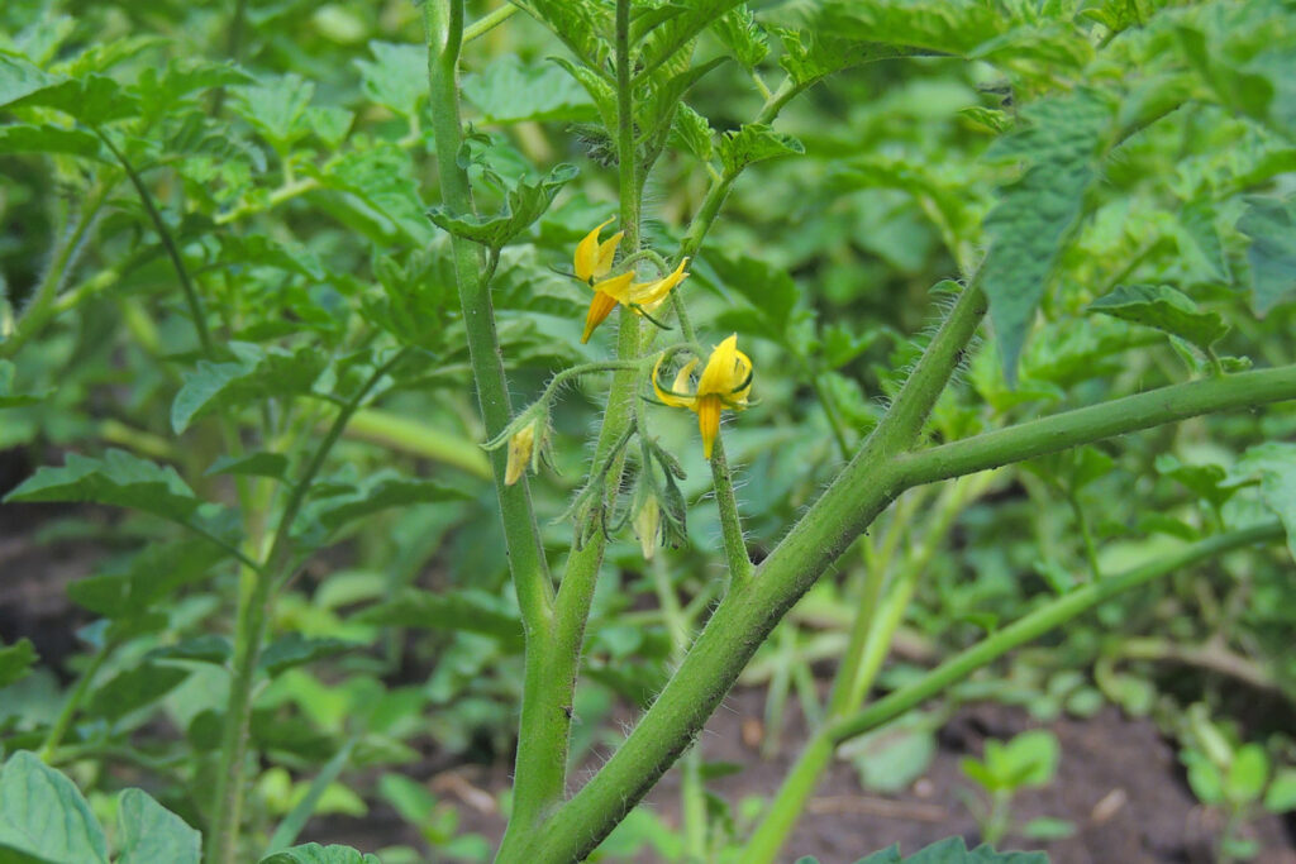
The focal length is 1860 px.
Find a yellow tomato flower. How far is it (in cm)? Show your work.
Pixel: (710, 387)
Edges: (690, 410), (743, 354)
Size in pixels = sqrt((743 - 690)**2 + (410 - 354)**2) = 77 px
Real size ~ 1.7 cm
Depth = focal length * real size / size in pixels = 1860 * 1.7 / 77 = 41.1 cm
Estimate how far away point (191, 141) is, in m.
0.572
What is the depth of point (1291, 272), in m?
0.381
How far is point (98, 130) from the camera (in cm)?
53.7
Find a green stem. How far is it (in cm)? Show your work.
Pixel: (165, 244)
Edges: (98, 127), (209, 356)
Size in pixels = sqrt((209 - 98)**2 + (356 - 127)**2) = 254 px
Real size ~ 7.9 cm
Depth = focal length * real size / size in pixels = 1860 * 7.9 / 254 = 57.9 cm
